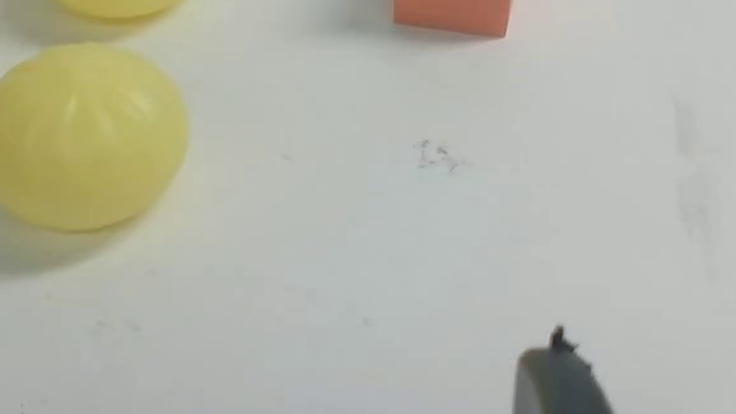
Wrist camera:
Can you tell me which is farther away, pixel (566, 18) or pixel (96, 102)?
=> pixel (566, 18)
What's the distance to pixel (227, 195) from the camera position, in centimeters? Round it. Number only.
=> 31
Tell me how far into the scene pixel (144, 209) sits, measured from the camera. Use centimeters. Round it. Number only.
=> 30
